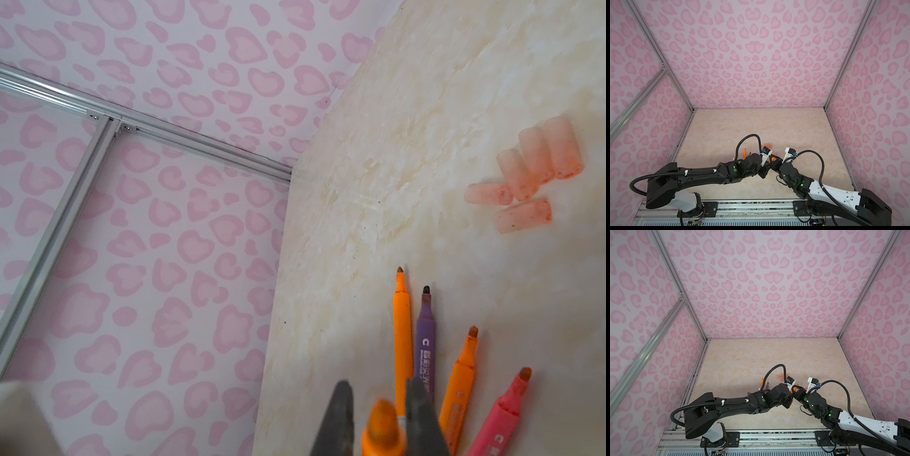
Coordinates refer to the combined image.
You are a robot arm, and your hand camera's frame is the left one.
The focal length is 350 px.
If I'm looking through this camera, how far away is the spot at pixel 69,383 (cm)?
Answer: Roughly 68.8 cm from the viewpoint.
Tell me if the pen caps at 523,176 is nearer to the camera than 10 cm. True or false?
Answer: False.
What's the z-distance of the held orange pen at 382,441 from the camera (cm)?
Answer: It's roughly 8.0 cm from the lens.
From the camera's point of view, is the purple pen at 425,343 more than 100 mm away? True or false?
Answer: True.
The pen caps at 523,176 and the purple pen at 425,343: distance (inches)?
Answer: About 5.6 in.
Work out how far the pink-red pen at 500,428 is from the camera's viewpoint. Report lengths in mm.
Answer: Roughly 190 mm.
